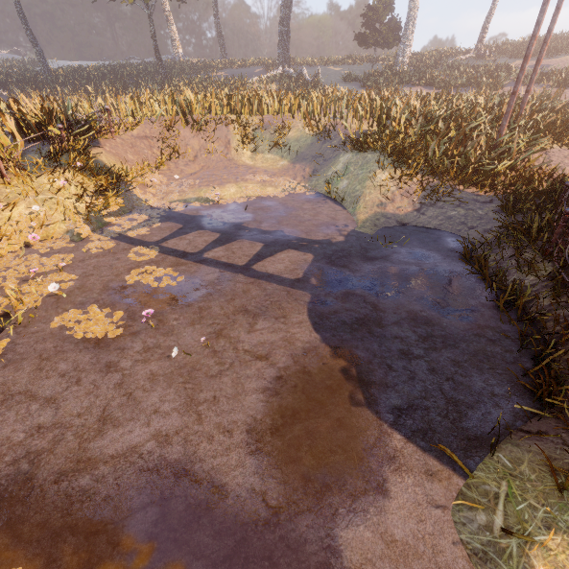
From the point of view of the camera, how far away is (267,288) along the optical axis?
5.63m

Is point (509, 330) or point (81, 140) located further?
point (81, 140)

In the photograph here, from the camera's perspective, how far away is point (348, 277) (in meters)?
5.90

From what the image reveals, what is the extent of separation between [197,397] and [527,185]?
9.66 m

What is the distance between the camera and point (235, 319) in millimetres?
4910

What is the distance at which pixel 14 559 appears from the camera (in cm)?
247

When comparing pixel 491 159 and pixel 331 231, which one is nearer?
pixel 331 231

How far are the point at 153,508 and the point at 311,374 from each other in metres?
2.11

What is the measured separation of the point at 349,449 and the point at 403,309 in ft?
8.71

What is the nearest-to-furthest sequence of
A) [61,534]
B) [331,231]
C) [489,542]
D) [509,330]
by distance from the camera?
[489,542] → [61,534] → [509,330] → [331,231]

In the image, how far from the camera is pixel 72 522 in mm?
2674

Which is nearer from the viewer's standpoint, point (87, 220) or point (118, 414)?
point (118, 414)

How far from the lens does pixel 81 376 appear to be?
399 centimetres

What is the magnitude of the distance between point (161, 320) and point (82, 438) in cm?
194

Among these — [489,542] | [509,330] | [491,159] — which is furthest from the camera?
[491,159]

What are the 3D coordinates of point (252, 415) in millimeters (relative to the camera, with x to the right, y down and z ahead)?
(-354, 1489, 3486)

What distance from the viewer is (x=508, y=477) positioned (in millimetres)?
2779

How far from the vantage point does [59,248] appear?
23.1 feet

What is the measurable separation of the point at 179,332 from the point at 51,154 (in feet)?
25.7

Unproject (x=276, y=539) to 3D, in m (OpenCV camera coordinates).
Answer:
(-0.06, 2.11, 2.54)

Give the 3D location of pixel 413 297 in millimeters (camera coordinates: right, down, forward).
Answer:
(2258, 237, 5334)

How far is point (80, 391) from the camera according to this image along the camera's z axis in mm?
3804

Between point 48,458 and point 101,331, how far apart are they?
1.90 m
